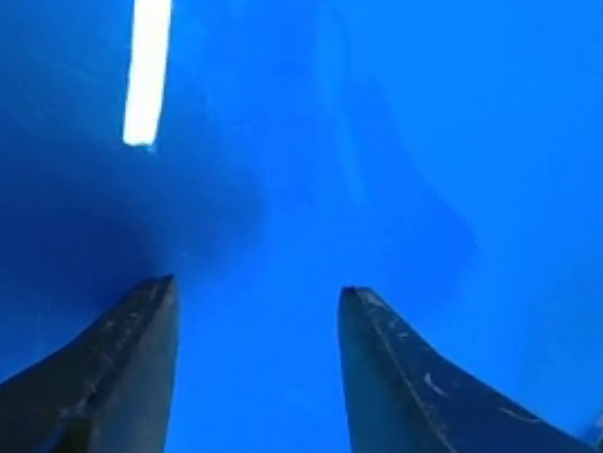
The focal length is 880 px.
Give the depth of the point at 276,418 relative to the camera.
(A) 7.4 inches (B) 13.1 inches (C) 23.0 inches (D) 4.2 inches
A
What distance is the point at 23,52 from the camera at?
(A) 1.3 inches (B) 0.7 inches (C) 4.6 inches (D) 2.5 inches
C
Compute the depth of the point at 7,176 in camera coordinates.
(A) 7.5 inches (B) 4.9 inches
B
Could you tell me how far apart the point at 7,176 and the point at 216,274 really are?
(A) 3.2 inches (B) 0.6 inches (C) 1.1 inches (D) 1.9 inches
D
